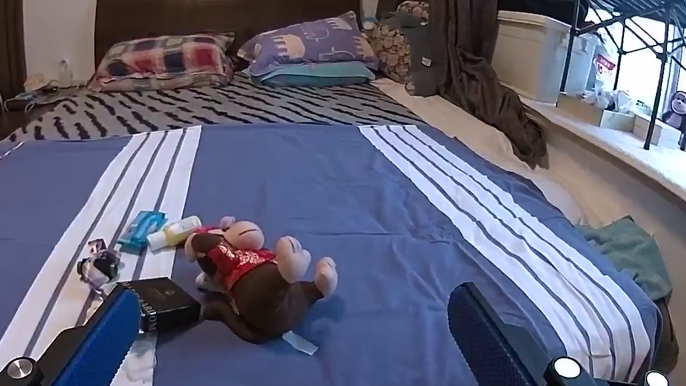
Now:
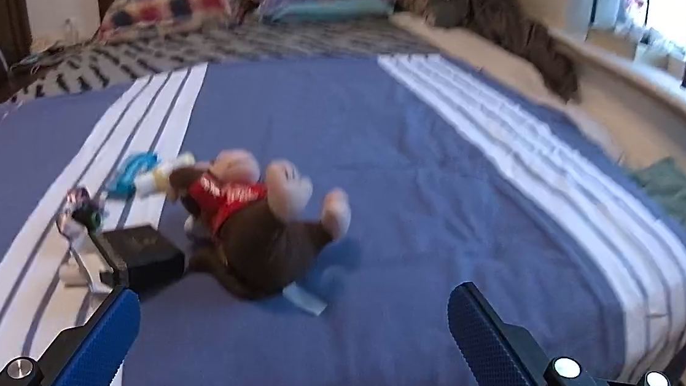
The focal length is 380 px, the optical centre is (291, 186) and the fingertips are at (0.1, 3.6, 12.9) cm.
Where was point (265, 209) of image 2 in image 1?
[274, 273]
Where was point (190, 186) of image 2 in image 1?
[209, 250]
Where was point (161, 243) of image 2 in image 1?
[179, 294]
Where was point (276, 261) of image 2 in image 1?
[280, 313]
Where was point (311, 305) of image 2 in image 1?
[305, 347]
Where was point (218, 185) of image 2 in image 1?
[232, 250]
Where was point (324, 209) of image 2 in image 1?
[317, 273]
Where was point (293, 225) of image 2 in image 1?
[294, 285]
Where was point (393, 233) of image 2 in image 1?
[369, 292]
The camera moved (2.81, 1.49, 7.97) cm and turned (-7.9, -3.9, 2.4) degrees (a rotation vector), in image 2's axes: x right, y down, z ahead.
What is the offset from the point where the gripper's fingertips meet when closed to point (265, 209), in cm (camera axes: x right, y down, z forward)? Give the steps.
Same point in image 1: (274, 273)
Lens distortion: small
Corrected for the turn = (274, 273) rotated by (7.9, 3.9, -2.4) degrees = (302, 219)
Shift in x = 302 - 265 = 37 px
Pixels from centre = 302 - 291 = 11 px
Depth = (focal length * move right - pixels from centre * move ahead) / shift = (380 * 2.81 - 11 * 7.97) / 37 = (1067.8 - 87.67) / 37 = 980.13 / 37 = 26.5 cm
Right of the camera = (x - centre x) * depth / focal length = (265 - 291) * 26.5 / 380 = -1.8 cm
Down from the camera = (y - centre y) * depth / focal length = (209 - 186) * 26.5 / 380 = 1.6 cm
From the fingertips = (right, down, depth) - fingertips = (-1.8, 1.6, 26.5) - (0.1, 3.6, 12.9) = (-1.9, -2.0, 13.6) cm
Between the fingers? no
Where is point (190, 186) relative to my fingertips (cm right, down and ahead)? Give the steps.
Same point in image 1: (209, 250)
Lens distortion: small
Corrected for the turn = (209, 250) rotated by (7.9, 3.9, -2.4) degrees = (238, 199)
Shift in x = 238 - 190 = 48 px
Pixels from centre = 238 - 291 = -53 px
Depth = (focal length * move right - pixels from centre * move ahead) / shift = (380 * 2.81 - (-53) * 7.97) / 48 = (1067.8 - (-422.41)) / 48 = 1490.21 / 48 = 31.0 cm
Right of the camera ≈ -8.5 cm
Down from the camera ≈ 0.0 cm
From the fingertips = (right, down, depth) - fingertips = (-8.5, 0.0, 31.0) - (0.1, 3.6, 12.9) = (-8.6, -3.6, 18.1) cm
Between the fingers? no
